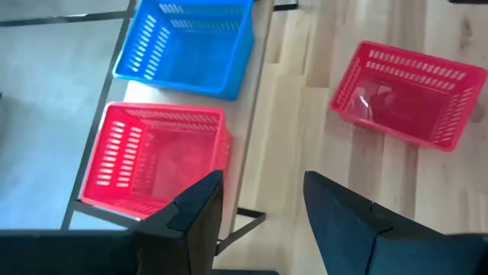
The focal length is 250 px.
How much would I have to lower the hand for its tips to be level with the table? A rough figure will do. 12 inches
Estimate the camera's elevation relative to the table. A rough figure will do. 16 inches
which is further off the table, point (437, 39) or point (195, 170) point (195, 170)
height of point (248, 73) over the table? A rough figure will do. 6 inches
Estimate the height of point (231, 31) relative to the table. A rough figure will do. 6 inches
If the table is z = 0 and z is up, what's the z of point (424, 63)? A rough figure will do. 2 inches
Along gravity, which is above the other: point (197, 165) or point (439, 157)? point (197, 165)
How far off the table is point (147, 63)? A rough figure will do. 7 inches
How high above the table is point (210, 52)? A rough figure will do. 6 inches
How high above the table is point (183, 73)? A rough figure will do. 6 inches
